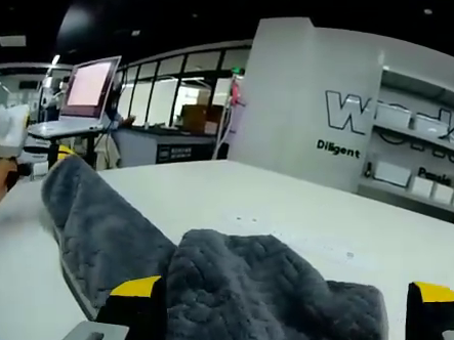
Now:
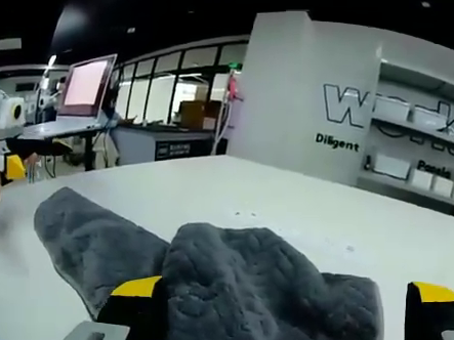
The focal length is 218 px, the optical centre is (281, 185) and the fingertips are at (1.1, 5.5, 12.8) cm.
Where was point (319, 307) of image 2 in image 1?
[324, 314]
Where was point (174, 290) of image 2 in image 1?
[180, 296]
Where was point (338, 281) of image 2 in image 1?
[342, 289]
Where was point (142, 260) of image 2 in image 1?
[147, 264]
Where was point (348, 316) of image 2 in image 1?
[354, 324]
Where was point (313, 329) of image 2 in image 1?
[317, 335]
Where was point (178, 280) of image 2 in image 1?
[184, 286]
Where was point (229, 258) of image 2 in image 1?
[234, 265]
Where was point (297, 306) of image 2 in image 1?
[302, 313]
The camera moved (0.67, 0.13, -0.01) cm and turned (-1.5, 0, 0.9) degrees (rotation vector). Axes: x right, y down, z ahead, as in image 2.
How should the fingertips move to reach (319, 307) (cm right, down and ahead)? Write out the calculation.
In image 1: (324, 314)
Lens distortion: too large to triangulate
Depth ≈ 18.1 cm
Right of the camera ≈ 3.6 cm
Down from the camera ≈ 11.7 cm
From the fingertips = (right, down, depth) − fingertips = (3.6, 11.7, 18.1) − (1.1, 5.5, 12.8) = (2.5, 6.2, 5.3) cm
Between the fingers? no
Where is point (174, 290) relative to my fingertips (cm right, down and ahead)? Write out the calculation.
In image 1: (180, 296)
Lens distortion: too large to triangulate
Depth ≈ 14.0 cm
Right of the camera ≈ -8.3 cm
Down from the camera ≈ 8.2 cm
From the fingertips = (right, down, depth) − fingertips = (-8.3, 8.2, 14.0) − (1.1, 5.5, 12.8) = (-9.4, 2.7, 1.2) cm
Between the fingers? no
